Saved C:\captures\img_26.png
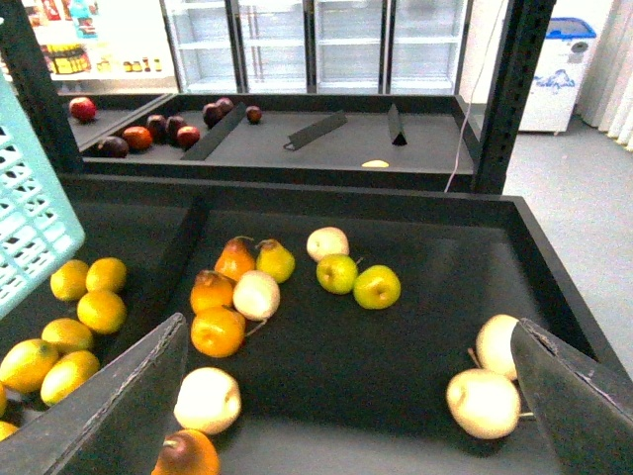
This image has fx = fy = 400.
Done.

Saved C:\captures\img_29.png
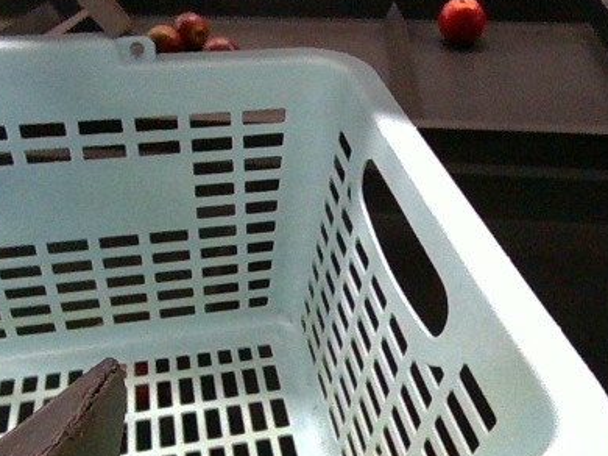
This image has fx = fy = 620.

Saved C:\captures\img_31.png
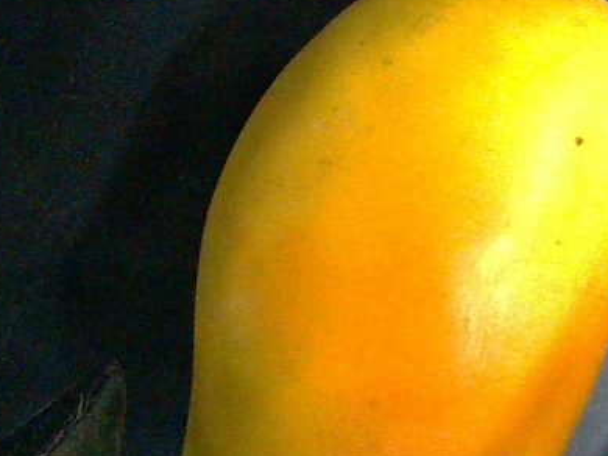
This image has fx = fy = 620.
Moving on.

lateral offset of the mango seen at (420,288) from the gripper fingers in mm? right: 3 mm
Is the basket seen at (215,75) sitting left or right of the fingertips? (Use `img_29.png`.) left
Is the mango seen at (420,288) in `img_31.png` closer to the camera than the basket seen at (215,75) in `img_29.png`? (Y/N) Y
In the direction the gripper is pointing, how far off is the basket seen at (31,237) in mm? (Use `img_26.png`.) 243 mm
